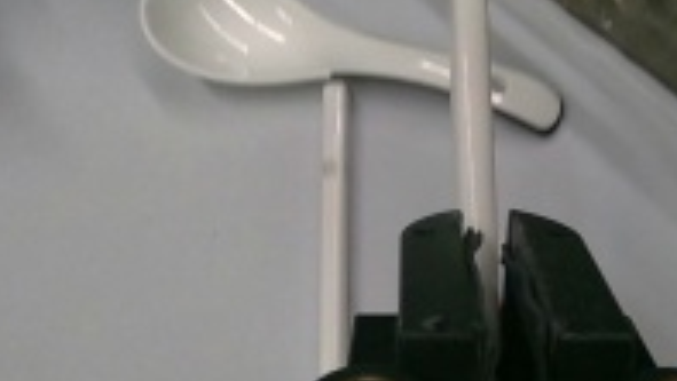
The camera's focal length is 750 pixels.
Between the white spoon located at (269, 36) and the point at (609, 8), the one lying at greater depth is the white spoon located at (269, 36).
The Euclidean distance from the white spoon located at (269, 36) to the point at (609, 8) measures 10.9cm.
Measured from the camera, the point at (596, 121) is 21.5cm away.
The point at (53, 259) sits 22.8cm from the camera.
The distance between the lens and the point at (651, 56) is 21.2cm.
